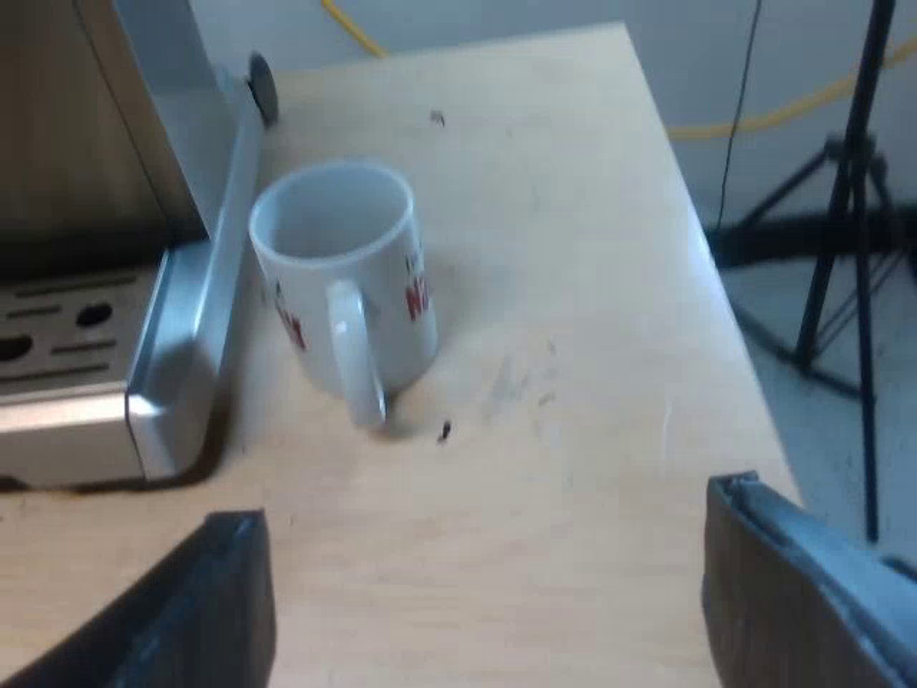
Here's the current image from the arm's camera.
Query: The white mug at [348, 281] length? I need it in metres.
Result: Approx. 0.140 m
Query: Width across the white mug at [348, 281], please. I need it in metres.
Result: Approx. 0.076 m
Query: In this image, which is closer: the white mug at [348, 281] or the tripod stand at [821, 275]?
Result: The white mug
